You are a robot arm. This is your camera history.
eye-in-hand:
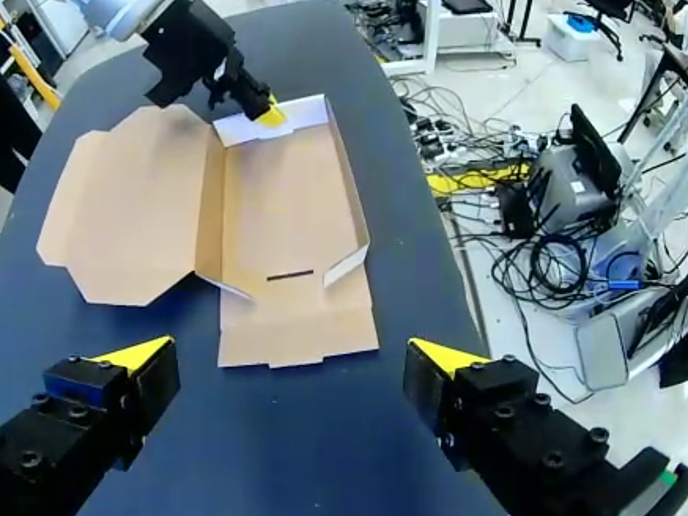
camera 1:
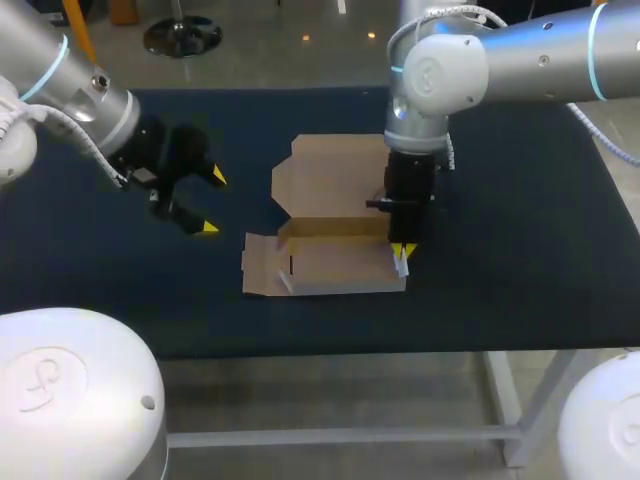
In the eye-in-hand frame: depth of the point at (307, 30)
around 19.4 in
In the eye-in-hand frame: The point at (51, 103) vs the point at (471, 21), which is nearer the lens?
the point at (51, 103)
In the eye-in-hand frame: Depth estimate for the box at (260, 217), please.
around 13.0 in
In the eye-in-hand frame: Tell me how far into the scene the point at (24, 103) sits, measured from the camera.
around 62.6 in
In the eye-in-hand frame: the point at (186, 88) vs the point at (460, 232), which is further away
the point at (460, 232)
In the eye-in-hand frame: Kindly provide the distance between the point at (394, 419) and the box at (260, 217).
around 9.1 in
